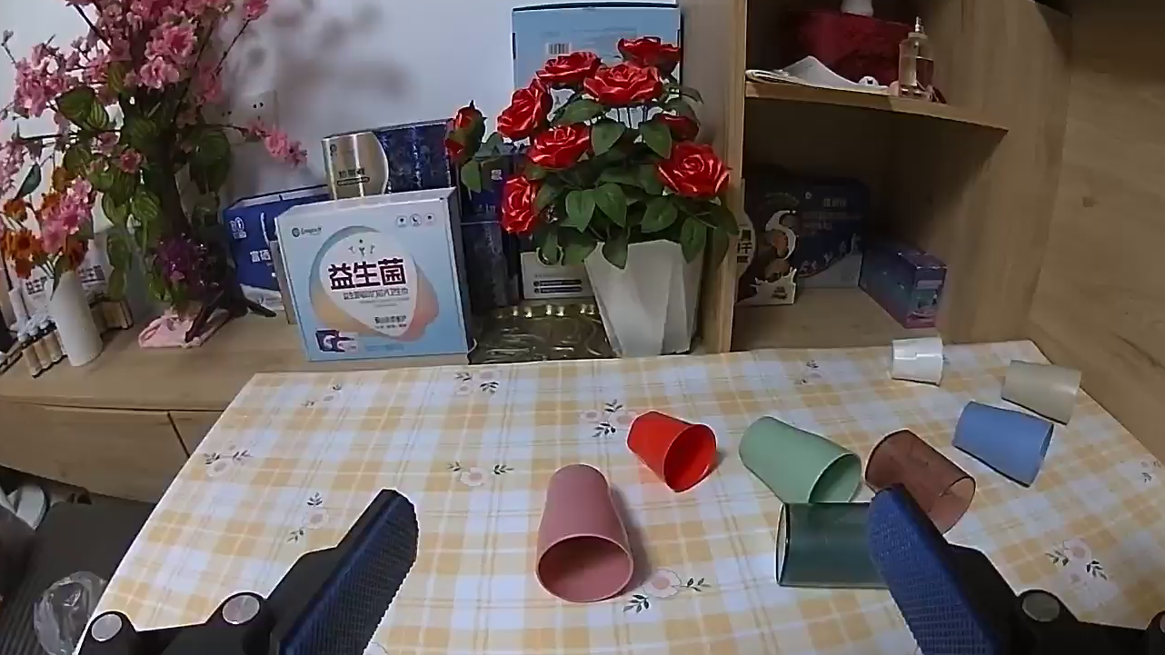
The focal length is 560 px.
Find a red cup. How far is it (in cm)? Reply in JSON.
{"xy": [680, 450], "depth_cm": 54.1}
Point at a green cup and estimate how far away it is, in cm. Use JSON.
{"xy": [806, 471], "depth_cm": 45.1}
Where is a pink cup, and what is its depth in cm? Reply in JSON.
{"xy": [584, 557], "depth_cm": 42.5}
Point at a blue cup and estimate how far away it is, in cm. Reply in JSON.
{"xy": [1003, 438], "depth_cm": 49.3}
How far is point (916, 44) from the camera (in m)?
0.66
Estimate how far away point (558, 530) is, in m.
0.38
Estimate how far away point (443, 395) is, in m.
0.66
